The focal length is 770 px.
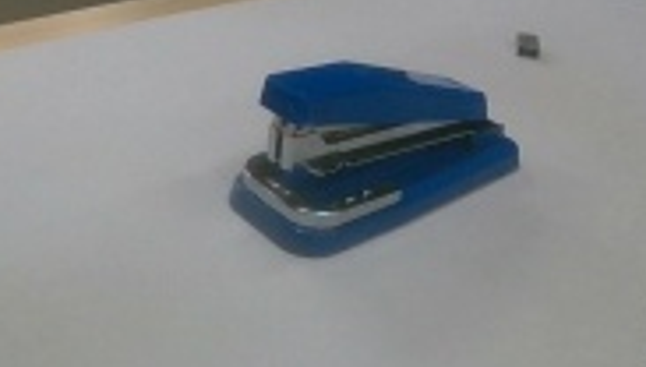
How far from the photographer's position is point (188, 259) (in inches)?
11.07

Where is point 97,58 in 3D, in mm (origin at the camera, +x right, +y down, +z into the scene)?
(-133, -74, 438)

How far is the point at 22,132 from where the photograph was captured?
1.162ft

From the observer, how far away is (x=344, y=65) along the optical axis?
31.0 cm

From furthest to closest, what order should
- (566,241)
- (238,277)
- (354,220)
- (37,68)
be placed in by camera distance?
1. (37,68)
2. (566,241)
3. (354,220)
4. (238,277)

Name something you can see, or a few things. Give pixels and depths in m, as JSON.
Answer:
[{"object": "stapler", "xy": [375, 153], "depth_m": 0.315}, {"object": "small grey block", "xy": [527, 44], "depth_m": 0.503}]

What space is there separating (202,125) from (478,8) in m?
0.29

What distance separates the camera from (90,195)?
0.31m

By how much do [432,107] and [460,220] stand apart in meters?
0.05

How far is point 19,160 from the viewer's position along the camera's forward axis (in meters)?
0.33

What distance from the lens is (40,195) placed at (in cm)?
30.8

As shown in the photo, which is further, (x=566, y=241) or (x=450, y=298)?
(x=566, y=241)

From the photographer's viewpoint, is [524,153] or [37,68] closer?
[524,153]

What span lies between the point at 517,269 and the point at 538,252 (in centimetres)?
1.8

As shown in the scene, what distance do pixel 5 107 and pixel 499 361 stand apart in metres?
0.27

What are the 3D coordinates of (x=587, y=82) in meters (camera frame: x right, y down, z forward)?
(0.152, -0.059, 0.471)

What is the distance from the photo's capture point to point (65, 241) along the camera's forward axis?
28.3cm

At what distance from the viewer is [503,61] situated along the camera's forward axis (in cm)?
49.0
